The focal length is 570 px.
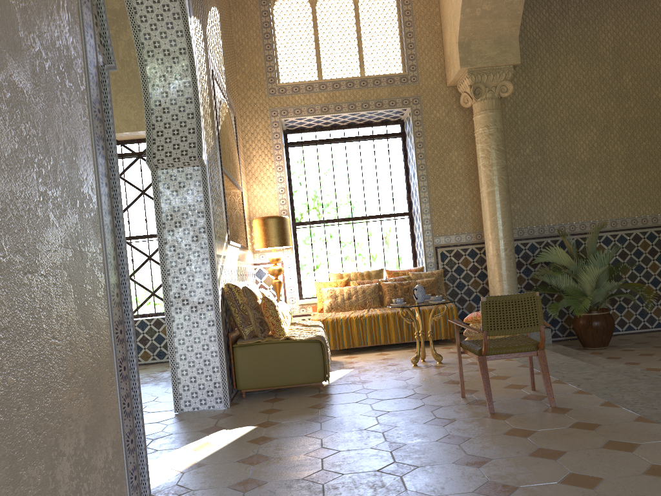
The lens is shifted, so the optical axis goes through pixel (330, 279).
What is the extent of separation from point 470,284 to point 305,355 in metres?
5.88

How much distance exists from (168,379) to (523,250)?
7807 mm

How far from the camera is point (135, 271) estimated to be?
1257 centimetres

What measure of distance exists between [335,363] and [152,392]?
3.09 m

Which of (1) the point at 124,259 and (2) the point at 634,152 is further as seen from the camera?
(2) the point at 634,152

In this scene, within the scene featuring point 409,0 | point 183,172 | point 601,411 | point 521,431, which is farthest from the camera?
point 409,0

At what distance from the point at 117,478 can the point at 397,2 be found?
1199 centimetres

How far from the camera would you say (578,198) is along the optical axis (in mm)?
12440

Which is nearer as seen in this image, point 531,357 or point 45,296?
point 45,296

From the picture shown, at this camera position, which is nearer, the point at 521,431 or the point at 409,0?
the point at 521,431

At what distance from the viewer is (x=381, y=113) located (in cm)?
1255

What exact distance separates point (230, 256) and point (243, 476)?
4662 millimetres

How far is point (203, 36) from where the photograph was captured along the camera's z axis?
26.9 feet

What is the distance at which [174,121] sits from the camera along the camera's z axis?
23.6ft

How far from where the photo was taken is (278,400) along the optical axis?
7509 millimetres

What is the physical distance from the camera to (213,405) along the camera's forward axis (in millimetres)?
7286

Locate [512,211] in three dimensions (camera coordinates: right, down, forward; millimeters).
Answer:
(3959, -1485, 12408)

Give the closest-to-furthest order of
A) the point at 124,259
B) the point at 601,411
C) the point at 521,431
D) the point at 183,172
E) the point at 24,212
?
the point at 24,212, the point at 124,259, the point at 521,431, the point at 601,411, the point at 183,172

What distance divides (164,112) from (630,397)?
6.34 metres

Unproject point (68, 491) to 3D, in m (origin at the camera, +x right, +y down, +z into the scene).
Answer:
(-1.26, 1.02, 2.75)

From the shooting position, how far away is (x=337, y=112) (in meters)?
12.3

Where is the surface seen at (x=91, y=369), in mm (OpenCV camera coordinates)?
(-1324, 498, 3172)

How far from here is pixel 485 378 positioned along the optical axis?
6.02m
